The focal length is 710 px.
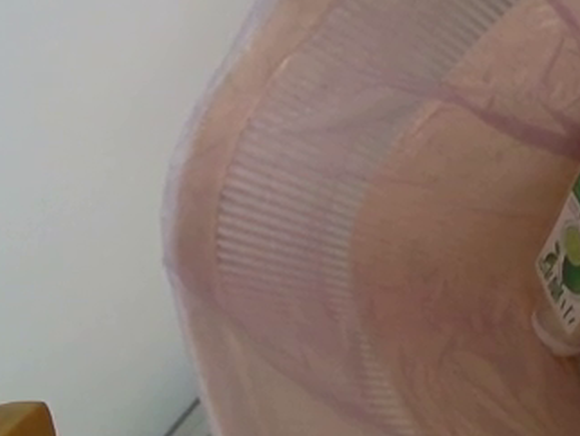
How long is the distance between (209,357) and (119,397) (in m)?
0.594

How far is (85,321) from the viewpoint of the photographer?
73.3 cm

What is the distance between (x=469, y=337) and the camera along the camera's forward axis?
0.419 metres

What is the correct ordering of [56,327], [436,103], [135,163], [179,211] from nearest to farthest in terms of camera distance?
1. [179,211]
2. [436,103]
3. [135,163]
4. [56,327]

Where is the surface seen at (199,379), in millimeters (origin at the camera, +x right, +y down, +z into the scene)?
(-35, 62, 280)

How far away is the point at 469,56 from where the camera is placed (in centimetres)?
35.6

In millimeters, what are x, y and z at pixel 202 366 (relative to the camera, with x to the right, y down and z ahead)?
(-34, 58, 282)

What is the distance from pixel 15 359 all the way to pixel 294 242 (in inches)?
19.32

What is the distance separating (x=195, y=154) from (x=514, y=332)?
244 mm

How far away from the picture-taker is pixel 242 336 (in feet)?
0.994

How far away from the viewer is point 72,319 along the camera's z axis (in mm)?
725

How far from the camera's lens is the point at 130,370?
811 mm

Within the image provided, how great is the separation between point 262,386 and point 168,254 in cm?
7.0

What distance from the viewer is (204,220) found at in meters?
0.327

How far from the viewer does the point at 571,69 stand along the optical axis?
0.377 meters

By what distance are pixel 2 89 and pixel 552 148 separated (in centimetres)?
39.3

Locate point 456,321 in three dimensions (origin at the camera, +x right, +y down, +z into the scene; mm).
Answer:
(99, 61, 421)

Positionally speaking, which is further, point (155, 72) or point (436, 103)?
point (155, 72)

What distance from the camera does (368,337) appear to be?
354mm

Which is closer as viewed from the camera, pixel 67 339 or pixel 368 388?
pixel 368 388

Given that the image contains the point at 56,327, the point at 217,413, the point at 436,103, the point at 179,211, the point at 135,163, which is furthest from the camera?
the point at 56,327

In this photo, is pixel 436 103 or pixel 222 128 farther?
pixel 436 103

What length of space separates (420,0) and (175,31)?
27.3cm
